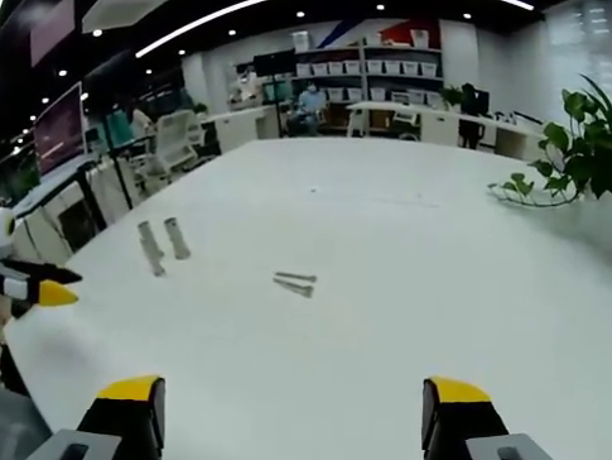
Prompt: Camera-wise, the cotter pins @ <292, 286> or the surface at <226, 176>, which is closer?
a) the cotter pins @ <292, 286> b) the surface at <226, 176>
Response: a

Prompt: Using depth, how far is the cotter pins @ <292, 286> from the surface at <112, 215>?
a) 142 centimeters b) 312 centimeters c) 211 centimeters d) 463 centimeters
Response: c

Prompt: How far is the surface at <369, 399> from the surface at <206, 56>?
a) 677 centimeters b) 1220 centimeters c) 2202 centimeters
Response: a

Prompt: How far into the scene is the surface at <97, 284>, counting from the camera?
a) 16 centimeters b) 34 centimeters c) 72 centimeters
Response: b

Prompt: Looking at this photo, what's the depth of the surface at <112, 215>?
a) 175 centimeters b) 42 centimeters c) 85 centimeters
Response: a

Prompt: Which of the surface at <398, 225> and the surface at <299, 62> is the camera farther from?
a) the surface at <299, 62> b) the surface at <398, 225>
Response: a

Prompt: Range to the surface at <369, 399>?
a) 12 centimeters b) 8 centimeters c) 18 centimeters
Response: c

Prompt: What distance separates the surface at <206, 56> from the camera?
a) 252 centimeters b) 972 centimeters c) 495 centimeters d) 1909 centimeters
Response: c

